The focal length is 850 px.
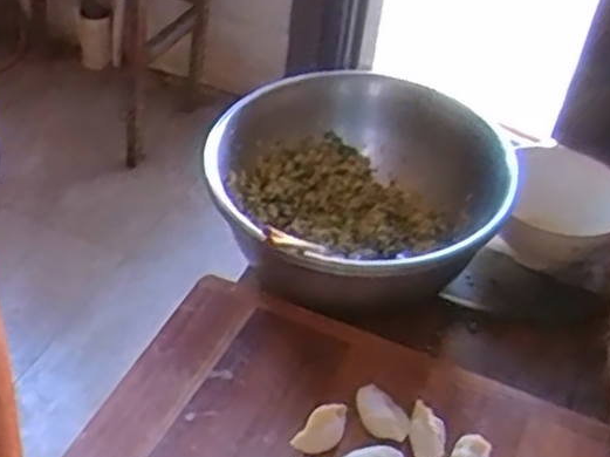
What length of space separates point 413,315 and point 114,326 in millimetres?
905

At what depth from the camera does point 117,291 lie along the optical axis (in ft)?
5.155

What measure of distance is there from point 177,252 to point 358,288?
890 millimetres

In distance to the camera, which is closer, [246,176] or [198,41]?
[246,176]

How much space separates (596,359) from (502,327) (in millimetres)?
83

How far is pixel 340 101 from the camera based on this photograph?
0.857 meters

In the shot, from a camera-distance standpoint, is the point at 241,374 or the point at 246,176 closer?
the point at 241,374

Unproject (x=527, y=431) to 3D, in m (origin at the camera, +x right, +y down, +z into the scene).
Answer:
(0.169, 0.154, 0.650)

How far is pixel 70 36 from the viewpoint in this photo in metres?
2.040

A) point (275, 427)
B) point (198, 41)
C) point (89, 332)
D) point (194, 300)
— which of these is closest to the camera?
point (275, 427)

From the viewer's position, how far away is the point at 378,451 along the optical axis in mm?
612

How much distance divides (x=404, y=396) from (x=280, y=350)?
0.346 feet

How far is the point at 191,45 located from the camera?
2.003 m

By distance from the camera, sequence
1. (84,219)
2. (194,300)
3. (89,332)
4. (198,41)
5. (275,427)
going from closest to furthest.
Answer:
1. (275,427)
2. (194,300)
3. (89,332)
4. (84,219)
5. (198,41)

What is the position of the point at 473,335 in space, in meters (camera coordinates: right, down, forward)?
(0.151, 0.096, 0.768)

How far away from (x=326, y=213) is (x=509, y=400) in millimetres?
267

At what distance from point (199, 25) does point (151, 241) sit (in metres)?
0.600

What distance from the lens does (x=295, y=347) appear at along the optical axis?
0.693m

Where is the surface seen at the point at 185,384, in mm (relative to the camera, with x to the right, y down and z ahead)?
(-93, 122, 656)

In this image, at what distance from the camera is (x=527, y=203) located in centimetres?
93.6

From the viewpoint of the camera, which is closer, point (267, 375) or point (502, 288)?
point (267, 375)

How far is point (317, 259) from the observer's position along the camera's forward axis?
0.672 metres

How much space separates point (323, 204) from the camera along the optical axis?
858 mm
